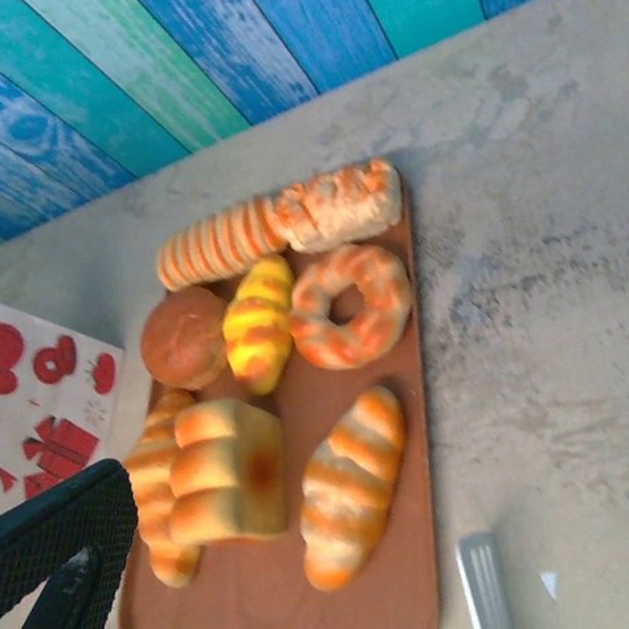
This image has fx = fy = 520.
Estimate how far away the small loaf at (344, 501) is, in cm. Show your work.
True size ~ 12.9 cm
Edges: (324, 590), (370, 390)
Size in pixels = sqrt((370 - 324)**2 + (590 - 390)**2) = 205 px
Depth = focal length * true size / size in pixels = 520 * 12.9 / 205 = 32.7 cm
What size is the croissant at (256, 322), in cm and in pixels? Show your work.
True size ~ 11.5 cm
Edges: (254, 393), (259, 261)
Size in pixels = sqrt((259 - 254)**2 + (393 - 261)**2) = 132 px
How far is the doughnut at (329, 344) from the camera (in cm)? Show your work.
True size ~ 9.8 cm
Edges: (350, 245), (350, 367)
Size in pixels = 367 - 245 = 122 px
Depth = focal length * true size / size in pixels = 520 * 9.8 / 122 = 41.8 cm
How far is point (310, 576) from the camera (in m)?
0.327
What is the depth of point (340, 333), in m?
0.389
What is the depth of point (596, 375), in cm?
32.3
